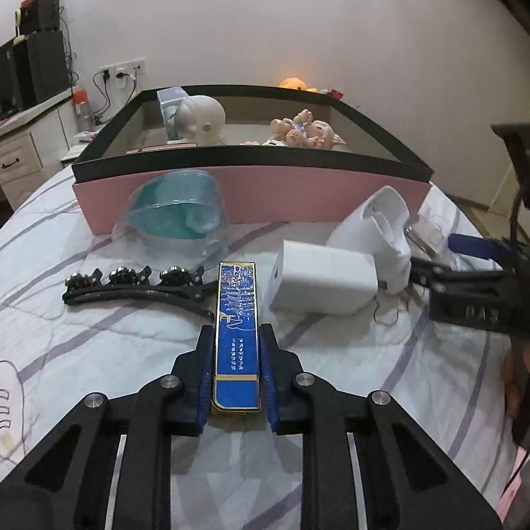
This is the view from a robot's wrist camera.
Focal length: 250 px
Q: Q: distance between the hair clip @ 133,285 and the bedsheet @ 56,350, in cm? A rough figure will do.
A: 6 centimetres
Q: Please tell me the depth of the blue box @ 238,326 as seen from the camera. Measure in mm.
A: 109 millimetres
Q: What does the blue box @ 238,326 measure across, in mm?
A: 19 millimetres
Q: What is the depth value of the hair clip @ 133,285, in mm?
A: 126 millimetres
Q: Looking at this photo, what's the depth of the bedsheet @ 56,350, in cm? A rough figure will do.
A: 10 centimetres
